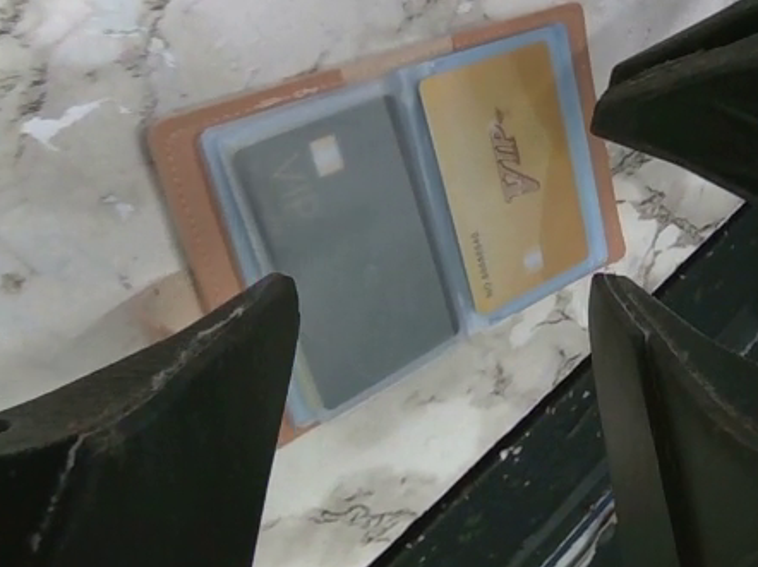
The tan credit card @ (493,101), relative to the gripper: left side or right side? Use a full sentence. The side of the gripper that the tan credit card is on is the right.
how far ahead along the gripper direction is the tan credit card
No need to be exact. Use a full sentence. For the fingertips to be even with the tan credit card, the arm must advance 110 millimetres.
